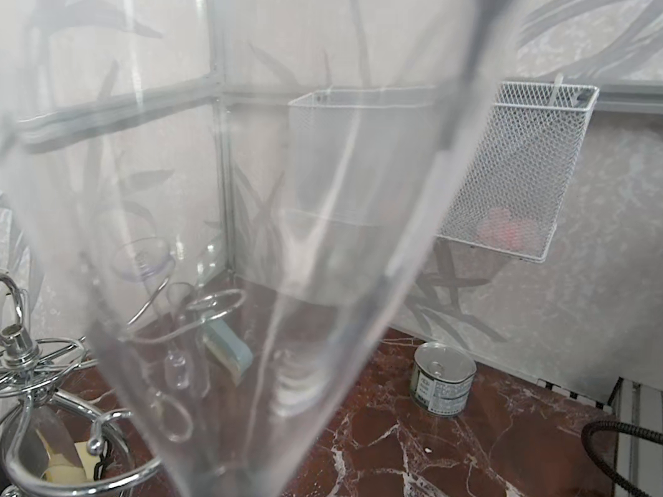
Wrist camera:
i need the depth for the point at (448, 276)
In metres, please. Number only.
0.783
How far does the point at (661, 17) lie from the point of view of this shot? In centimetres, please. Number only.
55.9
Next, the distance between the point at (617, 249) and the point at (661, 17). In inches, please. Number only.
10.1
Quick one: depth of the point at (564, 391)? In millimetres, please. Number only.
696
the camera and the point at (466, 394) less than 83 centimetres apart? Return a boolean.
true
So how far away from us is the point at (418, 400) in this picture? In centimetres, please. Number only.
63.1
